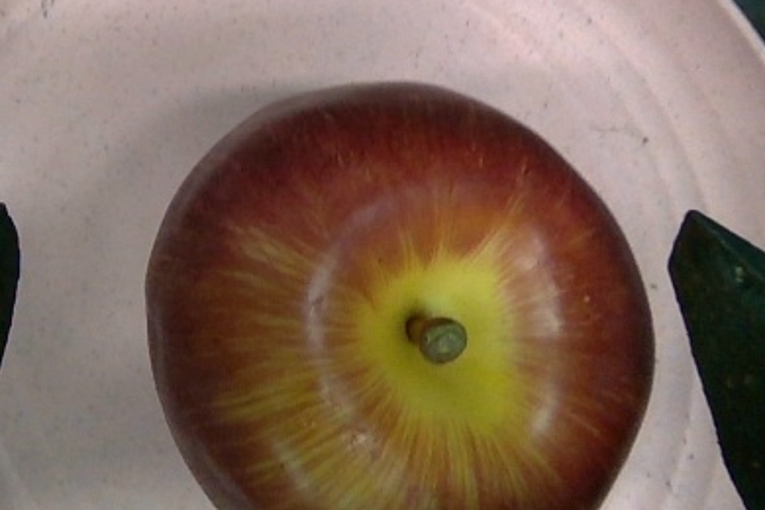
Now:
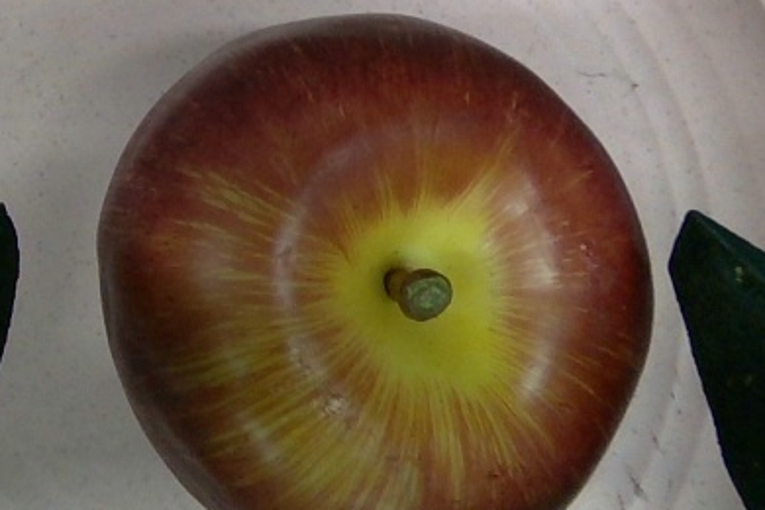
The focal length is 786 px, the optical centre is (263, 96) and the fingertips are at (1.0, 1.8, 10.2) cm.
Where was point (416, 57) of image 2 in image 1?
[435, 125]
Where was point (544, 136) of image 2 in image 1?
[550, 197]
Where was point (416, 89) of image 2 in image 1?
[435, 154]
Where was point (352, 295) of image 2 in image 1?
[377, 339]
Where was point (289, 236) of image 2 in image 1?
[321, 286]
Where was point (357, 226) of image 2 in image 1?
[382, 277]
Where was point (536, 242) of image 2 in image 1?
[543, 293]
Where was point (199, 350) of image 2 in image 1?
[240, 387]
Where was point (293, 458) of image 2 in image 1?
[323, 486]
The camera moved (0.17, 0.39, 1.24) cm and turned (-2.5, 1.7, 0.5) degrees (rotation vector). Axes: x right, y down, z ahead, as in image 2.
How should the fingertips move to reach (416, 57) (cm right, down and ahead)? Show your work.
Match in image 1: (435, 125)
Lens distortion: small
Corrected for the turn = (435, 125) rotated by (2.5, -1.7, -0.5) degrees = (411, 89)
Parallax in y = 89 - 57 = 32 px
Pixels from centre = 89 - 96 = -7 px
Depth = (focal length * move down - pixels from centre * move ahead) / parallax = (786 * 0.39 - (-7) * 1.24) / 32 = (306.54 - (-8.68)) / 32 = 315.22 / 32 = 9.9 cm
Right of the camera = (x - centre x) * depth / focal length = (416 - 263) * 9.9 / 786 = 1.9 cm
Down from the camera = (y - centre y) * depth / focal length = (57 - 96) * 9.9 / 786 = -0.5 cm
From the fingertips = (right, down, depth) - fingertips = (1.9, -0.5, 9.9) - (1.0, 1.8, 10.2) = (0.9, -2.3, -0.3) cm
Would closing now pinch that exact spot? no
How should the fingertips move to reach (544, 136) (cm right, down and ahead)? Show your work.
Match in image 1: (550, 197)
Lens distortion: small
Corrected for the turn = (550, 197) rotated by (2.5, -1.7, -0.5) degrees = (523, 159)
Parallax in y = 159 - 136 = 23 px
Pixels from centre = 159 - 96 = 63 px
Depth = (focal length * move down - pixels from centre * move ahead) / parallax = (786 * 0.39 - 63 * 1.24) / 23 = (306.54 - 78.12) / 23 = 228.42 / 23 = 9.9 cm
Right of the camera = (x - centre x) * depth / focal length = (544 - 263) * 9.9 / 786 = 3.5 cm
Down from the camera = (y - centre y) * depth / focal length = (136 - 96) * 9.9 / 786 = 0.5 cm
From the fingertips = (right, down, depth) - fingertips = (3.5, 0.5, 9.9) - (1.0, 1.8, 10.2) = (2.5, -1.3, -0.3) cm
Would closing now pinch that exact spot? maybe
